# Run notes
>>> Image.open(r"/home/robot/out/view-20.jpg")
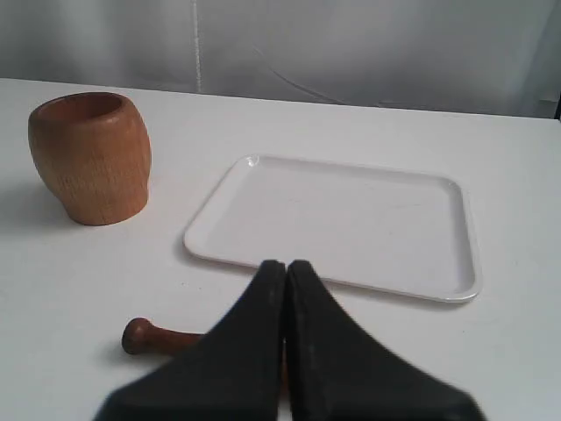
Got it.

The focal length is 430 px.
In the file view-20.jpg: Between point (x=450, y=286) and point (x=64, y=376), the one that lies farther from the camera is point (x=450, y=286).
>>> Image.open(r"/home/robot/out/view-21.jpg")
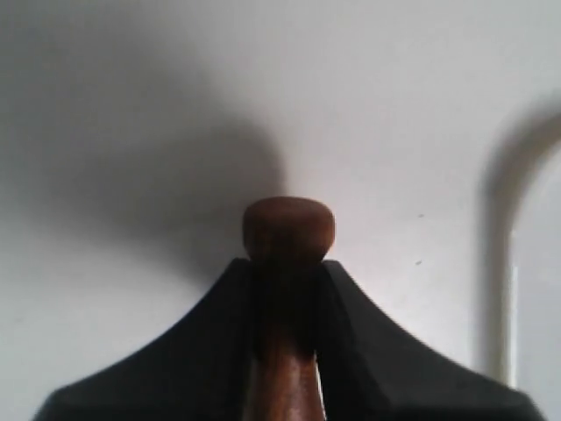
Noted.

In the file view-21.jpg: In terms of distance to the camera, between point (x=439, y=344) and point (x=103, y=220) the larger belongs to point (x=439, y=344).
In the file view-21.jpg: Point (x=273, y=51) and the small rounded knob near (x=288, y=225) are 49 millimeters apart.
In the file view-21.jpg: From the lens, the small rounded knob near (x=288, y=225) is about 106 millimeters away.
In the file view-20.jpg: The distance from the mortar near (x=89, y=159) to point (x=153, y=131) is 248 millimeters.
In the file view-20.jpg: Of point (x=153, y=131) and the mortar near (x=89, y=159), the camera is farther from point (x=153, y=131).
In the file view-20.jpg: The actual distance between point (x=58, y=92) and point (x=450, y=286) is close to 701 millimeters.
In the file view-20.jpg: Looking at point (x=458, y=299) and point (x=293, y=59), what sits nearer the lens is point (x=458, y=299).
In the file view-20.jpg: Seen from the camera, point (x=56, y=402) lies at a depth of 281 millimeters.
